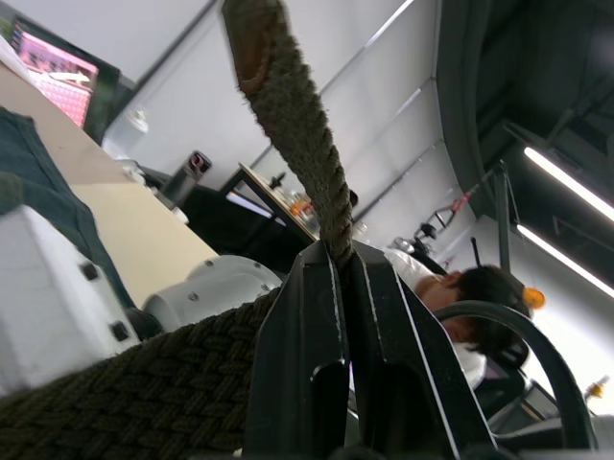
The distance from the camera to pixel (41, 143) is 463 mm.
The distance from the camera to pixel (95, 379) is 90 mm.
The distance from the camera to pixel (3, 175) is 345 mm.
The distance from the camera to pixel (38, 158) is 431 mm.
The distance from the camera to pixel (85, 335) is 100 mm.
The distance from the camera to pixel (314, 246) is 87 mm.
